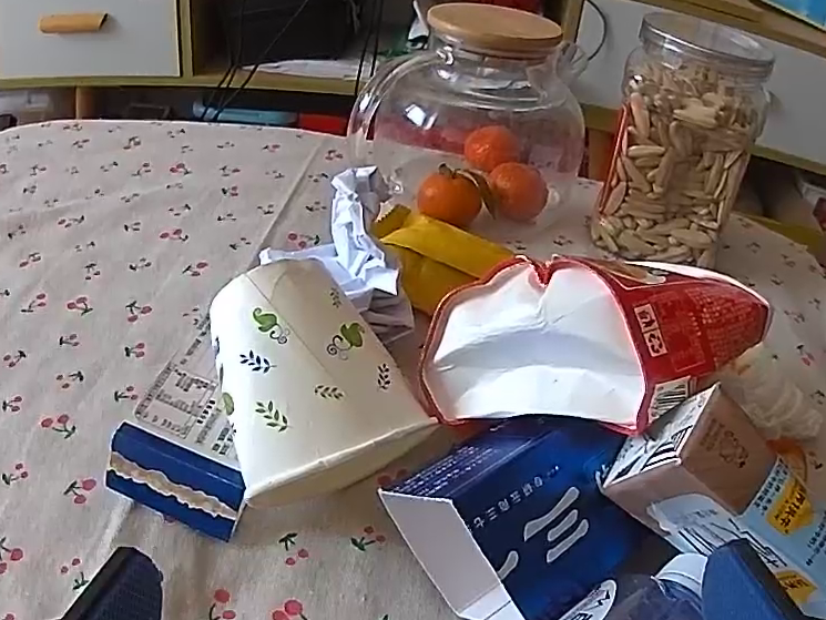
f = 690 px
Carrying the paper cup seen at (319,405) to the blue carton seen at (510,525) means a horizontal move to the right in the frame.
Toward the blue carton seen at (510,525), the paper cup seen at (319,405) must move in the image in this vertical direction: down.
